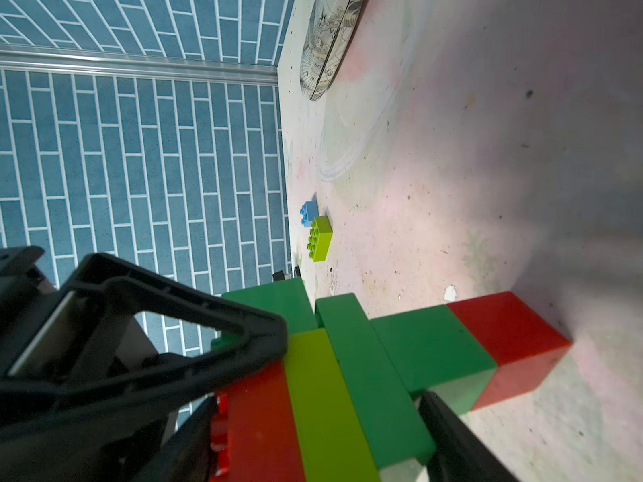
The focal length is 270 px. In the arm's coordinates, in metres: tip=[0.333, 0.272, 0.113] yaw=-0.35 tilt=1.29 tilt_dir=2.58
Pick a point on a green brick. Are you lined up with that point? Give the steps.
Green brick: pixel (398, 436)
Where the gripper would land if lowered straight down: (317, 403)
Offset right in the image ≈ 0.024 m
Offset up in the image ≈ 0.008 m, ignoring height (the point only appears below the landing spot because of the viewpoint)
Image right, in the arm's axes = (cos(yaw), sin(yaw)) = (cos(-0.35), sin(-0.35)) = (0.939, -0.343)
Image up, in the arm's axes = (-sin(yaw), cos(yaw)) = (0.343, 0.939)
Move = offset right * image right + offset up * image up = 0.024 * (0.939, -0.343) + 0.008 * (0.343, 0.939) = (0.025, -0.001) m
Goal = tip + move = (0.333, 0.272) + (0.025, -0.001) = (0.358, 0.271) m
Distance to move = sqrt(0.025^2 + (-0.001)^2) = 0.025 m
Lined up (within 0.02 m)? 0.025 >= 0.02, so no
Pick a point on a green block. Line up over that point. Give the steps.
Green block: pixel (441, 360)
Where the gripper would land if lowered straight down: (317, 403)
Offset right in the image ≈ 0.005 m
Offset up in the image ≈ 0.012 m
Image right, in the arm's axes = (cos(yaw), sin(yaw)) = (cos(-0.35), sin(-0.35)) = (0.939, -0.343)
Image up, in the arm's axes = (-sin(yaw), cos(yaw)) = (0.343, 0.939)
Move = offset right * image right + offset up * image up = 0.005 * (0.939, -0.343) + 0.012 * (0.343, 0.939) = (0.009, 0.010) m
Goal = tip + move = (0.333, 0.272) + (0.009, 0.010) = (0.342, 0.282) m
Distance to move = sqrt(0.009^2 + 0.010^2) = 0.013 m
Lined up to begin with (within 0.02 m)? 0.013 < 0.02, so yes
